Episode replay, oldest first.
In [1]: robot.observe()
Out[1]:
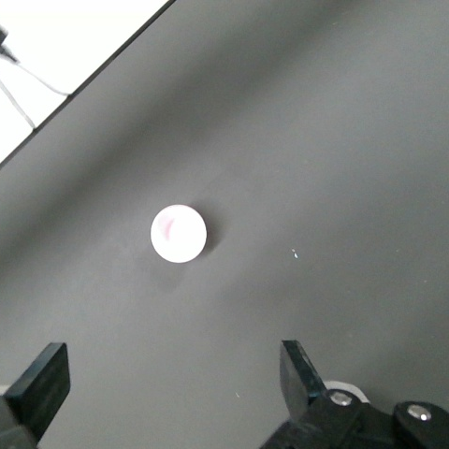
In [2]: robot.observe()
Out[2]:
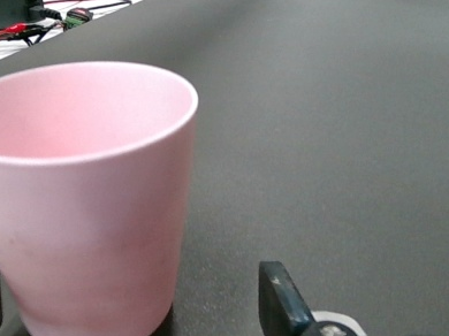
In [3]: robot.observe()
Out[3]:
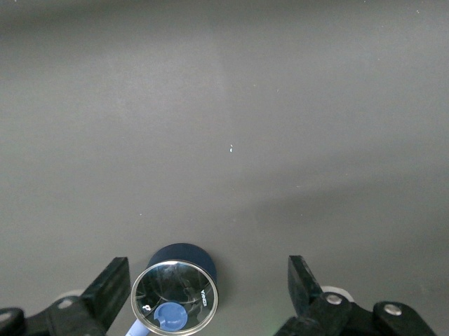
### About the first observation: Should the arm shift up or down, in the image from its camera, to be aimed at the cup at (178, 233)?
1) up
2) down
1

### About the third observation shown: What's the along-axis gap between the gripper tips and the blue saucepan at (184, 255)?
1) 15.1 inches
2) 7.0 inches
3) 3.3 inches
1

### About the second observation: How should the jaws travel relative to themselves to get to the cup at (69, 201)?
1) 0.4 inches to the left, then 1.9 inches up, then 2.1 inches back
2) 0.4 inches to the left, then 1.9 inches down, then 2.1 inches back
1

